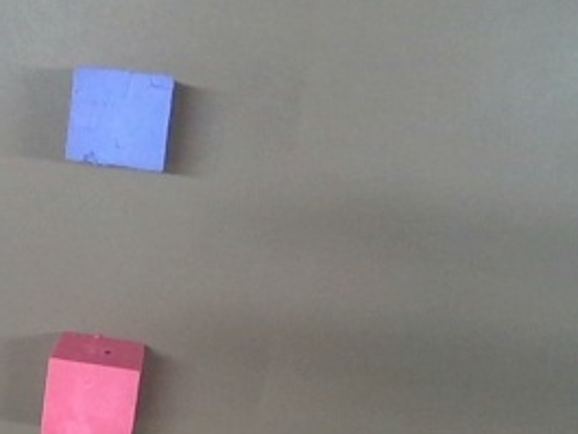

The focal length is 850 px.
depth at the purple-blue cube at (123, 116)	51.2 cm
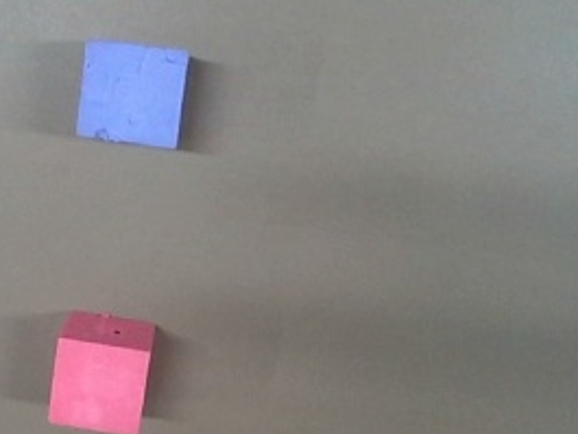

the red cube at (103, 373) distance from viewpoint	52.8 cm
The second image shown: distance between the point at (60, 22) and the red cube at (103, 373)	23.2 cm
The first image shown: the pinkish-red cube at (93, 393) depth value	53.6 cm
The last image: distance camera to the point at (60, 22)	54.4 cm
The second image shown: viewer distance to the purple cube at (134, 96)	50.0 cm
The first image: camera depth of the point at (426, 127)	59.9 cm
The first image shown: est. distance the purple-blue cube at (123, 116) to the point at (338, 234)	17.8 cm
